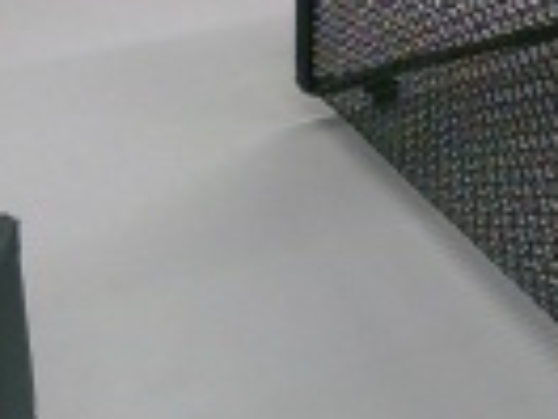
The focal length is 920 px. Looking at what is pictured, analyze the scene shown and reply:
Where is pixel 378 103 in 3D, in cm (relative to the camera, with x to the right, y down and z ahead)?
(3.3, -3.4, 30.4)

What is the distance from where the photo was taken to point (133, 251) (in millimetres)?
257

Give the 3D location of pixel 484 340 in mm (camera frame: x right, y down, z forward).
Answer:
(51, 33, 224)

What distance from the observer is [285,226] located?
0.267 meters

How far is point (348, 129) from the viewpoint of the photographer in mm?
315

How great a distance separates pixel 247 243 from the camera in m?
0.259

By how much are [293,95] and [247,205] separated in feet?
0.239

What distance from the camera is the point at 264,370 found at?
0.710ft

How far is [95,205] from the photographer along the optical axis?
0.906ft

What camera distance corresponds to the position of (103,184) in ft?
0.940

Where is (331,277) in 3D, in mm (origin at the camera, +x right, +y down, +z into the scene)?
(14, 18, 247)

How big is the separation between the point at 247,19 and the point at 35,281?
185mm

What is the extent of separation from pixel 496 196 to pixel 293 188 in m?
0.061

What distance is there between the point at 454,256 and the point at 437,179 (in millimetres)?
29

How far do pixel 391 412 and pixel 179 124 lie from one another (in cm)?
14.7

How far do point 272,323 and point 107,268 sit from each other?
0.166 feet

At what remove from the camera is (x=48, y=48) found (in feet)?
1.215

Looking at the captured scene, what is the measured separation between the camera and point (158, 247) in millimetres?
258
